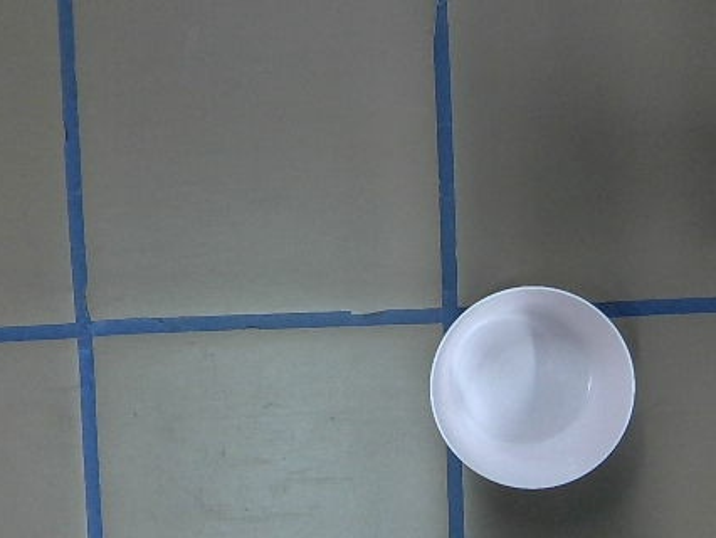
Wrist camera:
Prompt: From the viewpoint of this shot, is the spot at pixel 291,340 under 9.9 inches away? Return a boolean.
Response: False

Prompt: Depth of the spot at pixel 88,496 from the viewer? Reply in plain English.
Response: 20.6 inches, roughly.

Prompt: Let me know the depth of the spot at pixel 155,180. Reply in plain English.
Response: Its depth is about 20.3 inches.

Prompt: What is the distance between the camera and the spot at pixel 4,296? Reply in plain English.
Response: I'd estimate 20.7 inches.

Prompt: How far is the spot at pixel 713,162 located from the spot at pixel 634,126? Reply in plain English.
Response: About 2.1 inches apart.

Prompt: Checking: how far is the spot at pixel 417,369 from my camera right now? Reply in plain English.
Response: The spot at pixel 417,369 sits about 19.7 inches away.

